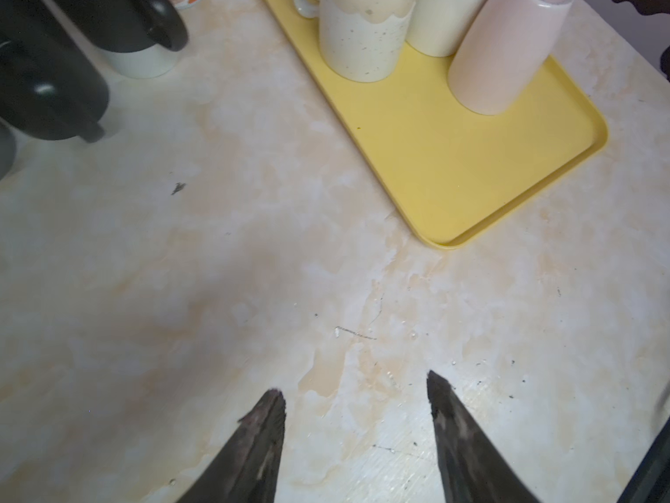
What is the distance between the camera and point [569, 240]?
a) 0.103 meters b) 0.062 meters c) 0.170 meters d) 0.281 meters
d
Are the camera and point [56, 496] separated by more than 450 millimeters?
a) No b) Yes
a
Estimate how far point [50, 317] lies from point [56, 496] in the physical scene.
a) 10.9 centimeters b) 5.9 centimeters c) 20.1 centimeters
a
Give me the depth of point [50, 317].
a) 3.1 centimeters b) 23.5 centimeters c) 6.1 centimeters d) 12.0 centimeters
b
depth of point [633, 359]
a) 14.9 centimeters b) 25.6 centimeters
b
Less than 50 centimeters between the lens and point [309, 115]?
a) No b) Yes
b
